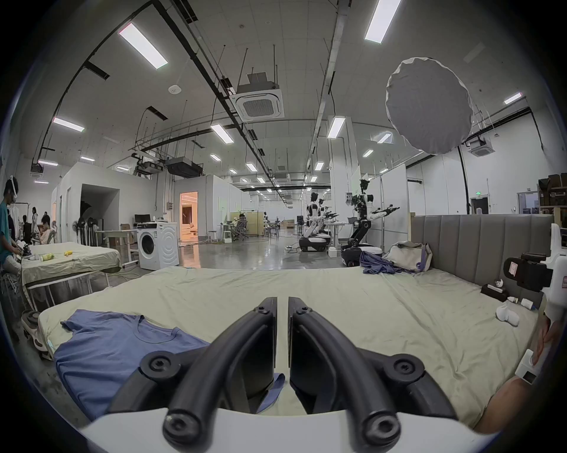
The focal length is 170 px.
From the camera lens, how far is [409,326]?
362 mm

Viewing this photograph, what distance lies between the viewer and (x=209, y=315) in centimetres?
51.9

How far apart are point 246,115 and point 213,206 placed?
14.420ft

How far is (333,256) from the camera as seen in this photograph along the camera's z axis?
11.942ft

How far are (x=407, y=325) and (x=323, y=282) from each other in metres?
0.523

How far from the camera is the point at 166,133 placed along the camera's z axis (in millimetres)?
5478

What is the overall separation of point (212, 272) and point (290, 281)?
55.5 centimetres

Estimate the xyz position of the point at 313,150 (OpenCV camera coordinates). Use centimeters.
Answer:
(136.3, -354.0, 715.1)

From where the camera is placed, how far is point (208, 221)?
674.7 cm

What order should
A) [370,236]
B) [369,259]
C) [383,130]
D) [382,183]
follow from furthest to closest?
[383,130], [370,236], [382,183], [369,259]

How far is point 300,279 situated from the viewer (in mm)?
926

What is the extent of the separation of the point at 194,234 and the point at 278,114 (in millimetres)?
5876

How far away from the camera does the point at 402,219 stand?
8.316 ft

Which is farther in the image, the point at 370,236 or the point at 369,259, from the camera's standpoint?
the point at 370,236

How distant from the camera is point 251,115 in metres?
3.269

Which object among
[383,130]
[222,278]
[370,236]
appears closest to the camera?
[222,278]

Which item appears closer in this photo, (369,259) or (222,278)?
(222,278)

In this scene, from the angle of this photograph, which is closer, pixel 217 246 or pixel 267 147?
pixel 217 246

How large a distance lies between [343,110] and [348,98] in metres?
0.786

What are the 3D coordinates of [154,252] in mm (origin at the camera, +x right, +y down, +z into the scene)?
(-2183, 423, 2284)

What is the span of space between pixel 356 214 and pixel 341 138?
4466 mm

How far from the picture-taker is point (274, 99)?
276.4cm

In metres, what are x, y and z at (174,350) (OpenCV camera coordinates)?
(-0.289, 0.327, 0.302)
